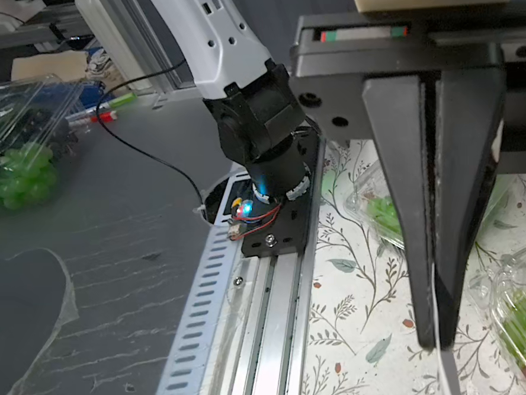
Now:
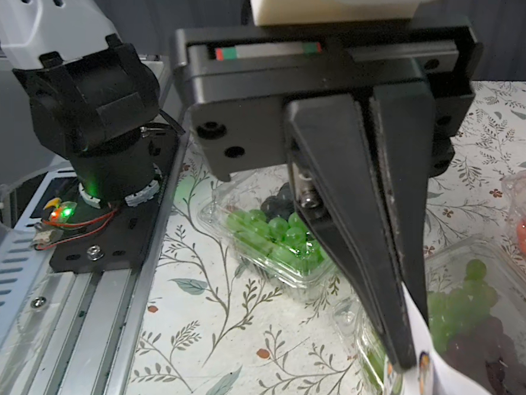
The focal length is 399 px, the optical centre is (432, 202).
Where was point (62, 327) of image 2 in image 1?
[256, 300]
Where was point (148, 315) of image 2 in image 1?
[315, 290]
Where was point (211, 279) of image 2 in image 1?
[358, 258]
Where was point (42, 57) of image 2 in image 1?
[225, 88]
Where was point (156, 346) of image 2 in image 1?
[323, 316]
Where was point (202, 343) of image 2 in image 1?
[358, 314]
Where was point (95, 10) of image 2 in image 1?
[256, 41]
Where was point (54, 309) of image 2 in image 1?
[249, 286]
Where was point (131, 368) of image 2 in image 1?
[308, 333]
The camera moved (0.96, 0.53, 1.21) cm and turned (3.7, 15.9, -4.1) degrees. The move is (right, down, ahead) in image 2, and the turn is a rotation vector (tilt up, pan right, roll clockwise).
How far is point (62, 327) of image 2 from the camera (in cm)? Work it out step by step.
Same point in image 1: (256, 300)
Lens distortion: small, but non-square pixels can throw off triangulation
Estimated depth ≈ 31.8 cm
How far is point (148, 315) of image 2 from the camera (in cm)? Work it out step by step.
Same point in image 1: (315, 290)
Lens distortion: small, but non-square pixels can throw off triangulation
Estimated depth ≈ 33.6 cm
